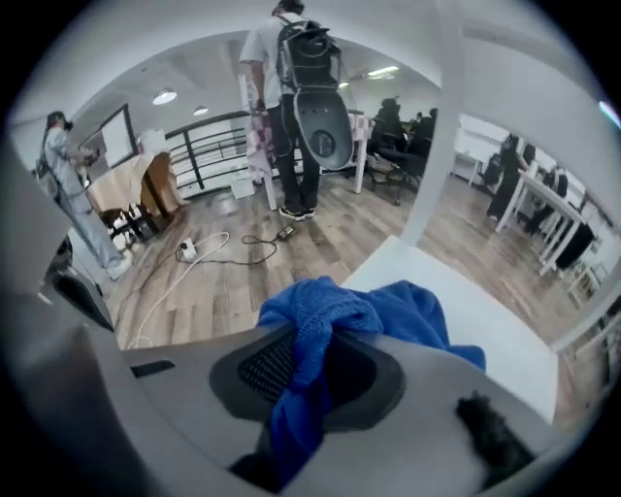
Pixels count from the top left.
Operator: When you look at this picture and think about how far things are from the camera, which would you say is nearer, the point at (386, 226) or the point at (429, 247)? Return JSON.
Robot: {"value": "point at (429, 247)"}
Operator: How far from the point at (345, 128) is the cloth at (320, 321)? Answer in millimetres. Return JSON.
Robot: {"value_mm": 943}
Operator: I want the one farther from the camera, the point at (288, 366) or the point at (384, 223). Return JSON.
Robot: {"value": "point at (384, 223)"}
